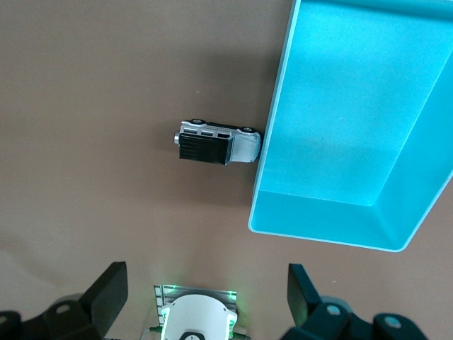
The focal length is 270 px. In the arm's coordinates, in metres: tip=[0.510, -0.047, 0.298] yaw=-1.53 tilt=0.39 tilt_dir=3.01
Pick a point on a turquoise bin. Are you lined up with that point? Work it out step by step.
Turquoise bin: at (356, 162)
Spot straight below the gripper: (232, 117)
Gap right in the image ≈ 0.205 m
Gap up in the image ≈ -0.073 m
Image right, in the arm's axes = (cos(yaw), sin(yaw)) = (cos(-1.53), sin(-1.53)) = (0.041, -0.999)
Image up, in the arm's axes = (-sin(yaw), cos(yaw)) = (0.999, 0.041)
Move = gap right * image right + gap up * image up = 0.205 * (0.041, -0.999) + (-0.073) * (0.999, 0.041) = (-0.065, -0.208) m
Goal = tip + move = (0.510, -0.047) + (-0.065, -0.208) = (0.445, -0.255) m
Distance to move = sqrt((-0.065)^2 + (-0.208)^2) = 0.218 m
Lined up (within 0.02 m)? 0.218 >= 0.02, so no
